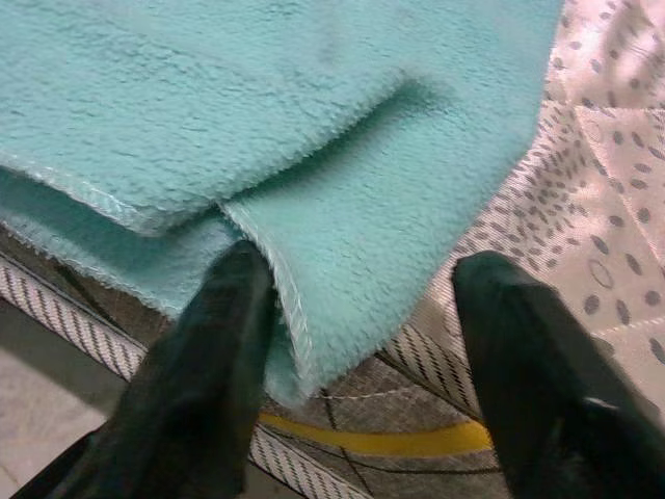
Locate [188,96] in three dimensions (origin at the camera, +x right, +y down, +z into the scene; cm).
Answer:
(-3.3, -3.5, 9.8)

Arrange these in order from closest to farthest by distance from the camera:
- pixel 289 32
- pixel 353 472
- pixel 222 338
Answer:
pixel 222 338 < pixel 289 32 < pixel 353 472

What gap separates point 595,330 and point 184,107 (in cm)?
13.6

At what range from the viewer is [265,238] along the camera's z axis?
91 mm

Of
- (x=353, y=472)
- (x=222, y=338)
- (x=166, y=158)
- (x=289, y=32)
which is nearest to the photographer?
(x=222, y=338)

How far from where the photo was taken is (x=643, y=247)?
0.16m

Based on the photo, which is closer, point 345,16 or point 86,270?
point 86,270

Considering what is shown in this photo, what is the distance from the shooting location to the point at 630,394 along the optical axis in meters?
0.06

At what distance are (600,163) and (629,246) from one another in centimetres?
3.6

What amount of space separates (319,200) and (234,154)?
0.92 inches

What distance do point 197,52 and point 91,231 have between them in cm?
5.0

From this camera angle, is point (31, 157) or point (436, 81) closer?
point (31, 157)

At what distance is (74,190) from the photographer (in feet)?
0.27

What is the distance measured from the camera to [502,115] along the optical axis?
0.15 m

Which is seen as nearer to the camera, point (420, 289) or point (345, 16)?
point (420, 289)

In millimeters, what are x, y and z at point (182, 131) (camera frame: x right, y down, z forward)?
(-33, -25, 93)

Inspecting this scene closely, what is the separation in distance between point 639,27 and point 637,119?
0.07 metres

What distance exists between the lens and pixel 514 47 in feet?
0.56

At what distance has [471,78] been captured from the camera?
0.14 m

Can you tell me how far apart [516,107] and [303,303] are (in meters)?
0.12

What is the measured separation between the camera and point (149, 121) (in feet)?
0.31

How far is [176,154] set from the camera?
8.9 cm

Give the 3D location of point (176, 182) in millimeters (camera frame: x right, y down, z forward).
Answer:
(-32, -13, 86)
